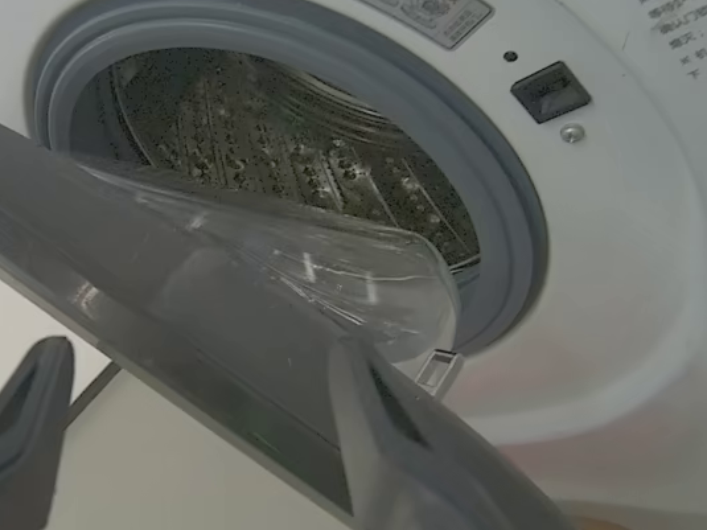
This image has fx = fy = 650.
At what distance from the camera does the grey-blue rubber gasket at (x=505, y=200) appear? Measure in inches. About 12.8 inches
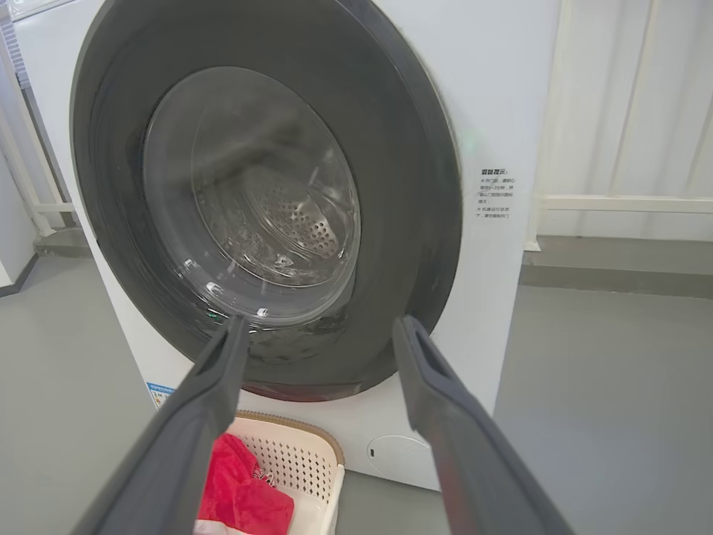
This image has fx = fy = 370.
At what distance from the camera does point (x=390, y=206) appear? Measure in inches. About 12.3 inches
